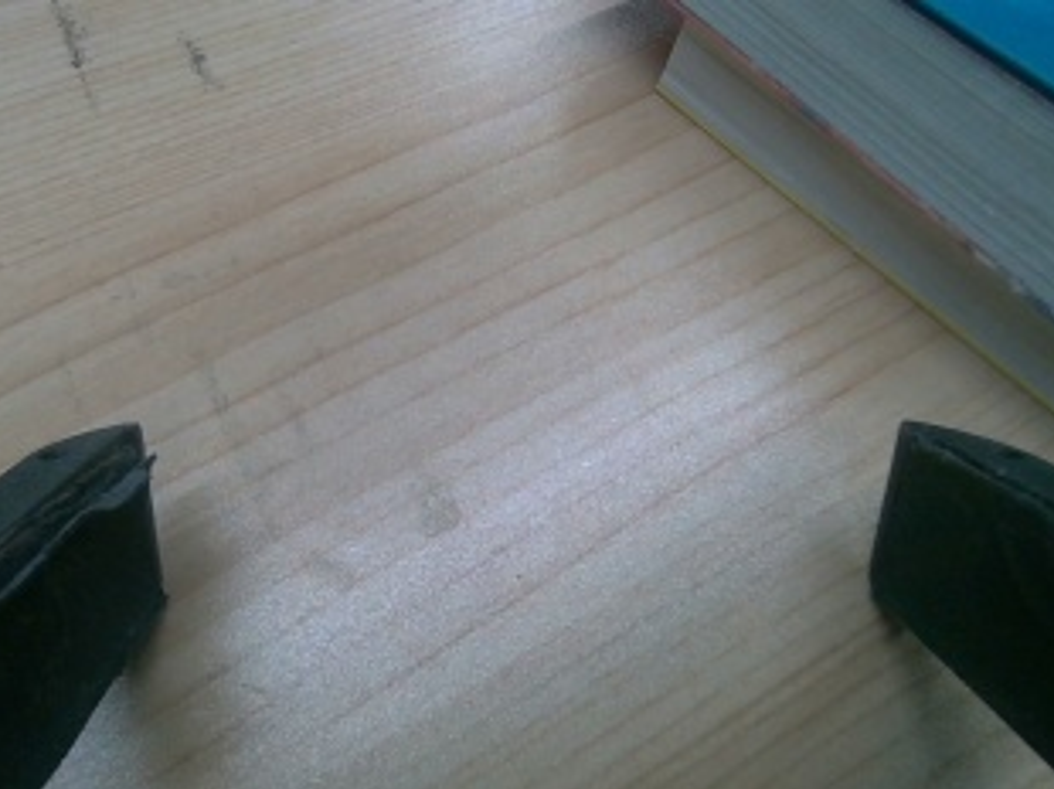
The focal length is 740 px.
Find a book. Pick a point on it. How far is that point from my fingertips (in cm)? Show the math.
Where the fingertips would meet: pixel (499, 457), depth ≈ 11.4 cm
Book: pixel (984, 195), depth ≈ 9.6 cm
Forward = object depth - fingertip depth = 9.6 - 11.4 = -1.8 cm
Right of the fingertips ≈ 6.2 cm
Down from the fingertips ≈ -3.5 cm
Total distance = sqrt(forward^2 + right^2 + down^2) = sqrt((-1.8)^2 + 6.2^2 + (-3.5)^2) = 7.3 cm
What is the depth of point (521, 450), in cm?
10.6
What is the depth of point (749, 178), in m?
0.128
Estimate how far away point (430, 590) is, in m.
0.098
